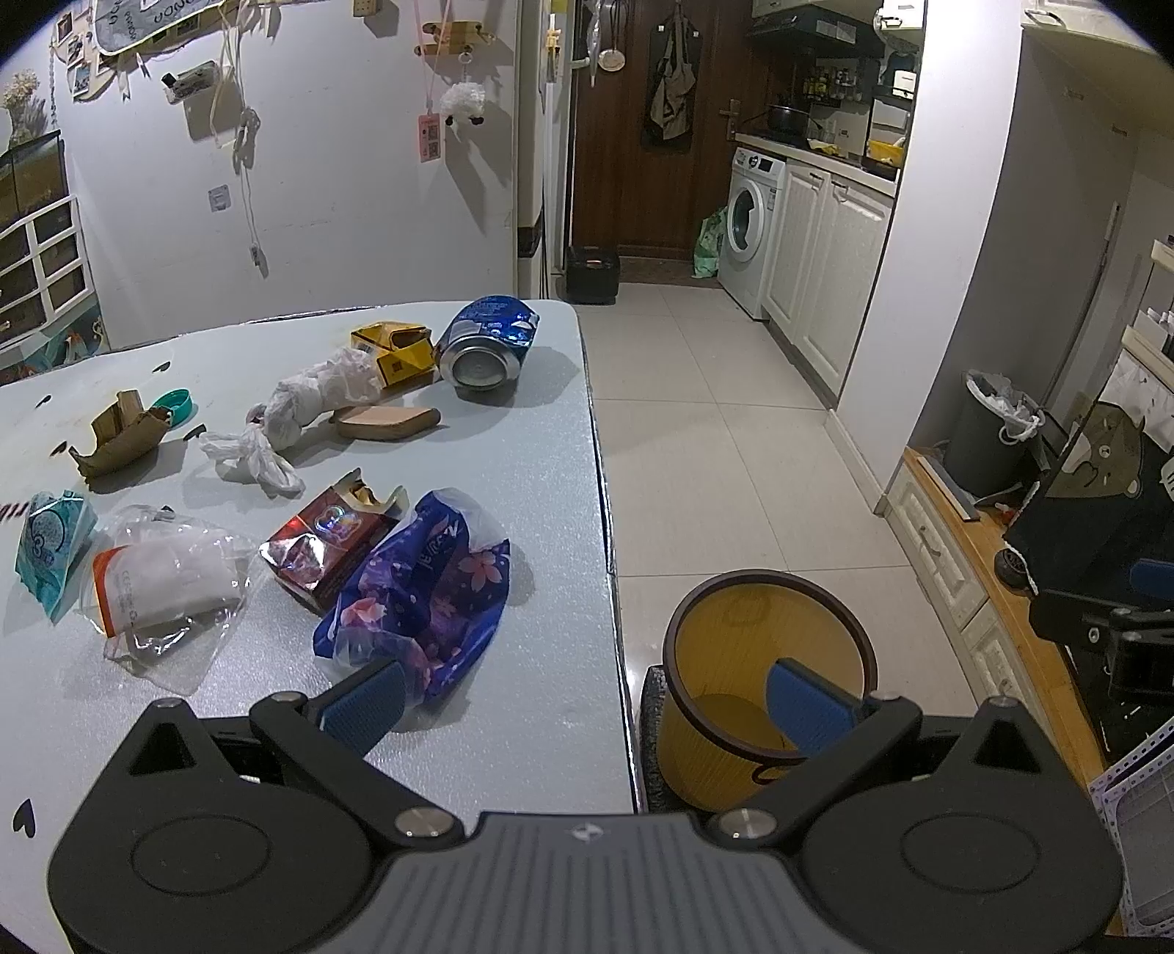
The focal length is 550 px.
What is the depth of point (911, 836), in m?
0.05
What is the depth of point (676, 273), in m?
2.87
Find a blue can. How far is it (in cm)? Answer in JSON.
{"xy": [487, 344], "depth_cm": 41.5}
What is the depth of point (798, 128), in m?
2.06
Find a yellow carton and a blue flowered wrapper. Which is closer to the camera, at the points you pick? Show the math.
Yellow carton: at (392, 352), depth ≈ 44.7 cm
Blue flowered wrapper: at (425, 595), depth ≈ 27.6 cm
Compare the depths: 27.6 < 44.7
Closer to the camera: blue flowered wrapper
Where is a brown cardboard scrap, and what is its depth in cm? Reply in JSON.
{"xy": [122, 436], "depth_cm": 34.6}
